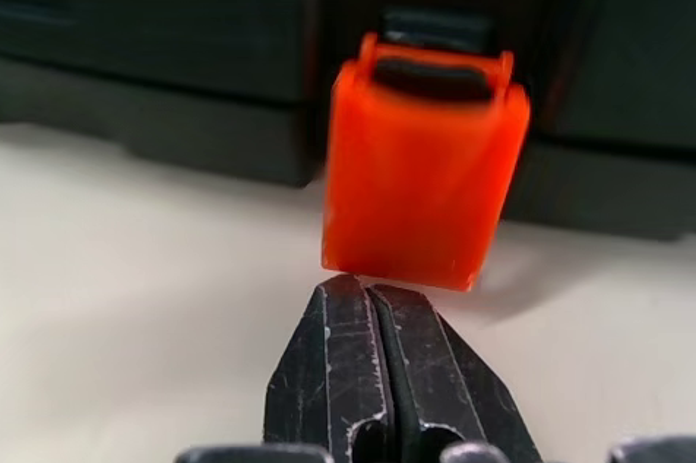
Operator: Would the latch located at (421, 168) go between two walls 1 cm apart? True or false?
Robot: false
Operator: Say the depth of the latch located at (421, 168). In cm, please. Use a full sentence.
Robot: The latch located at (421, 168) has a depth from the camera of 7.9 cm.
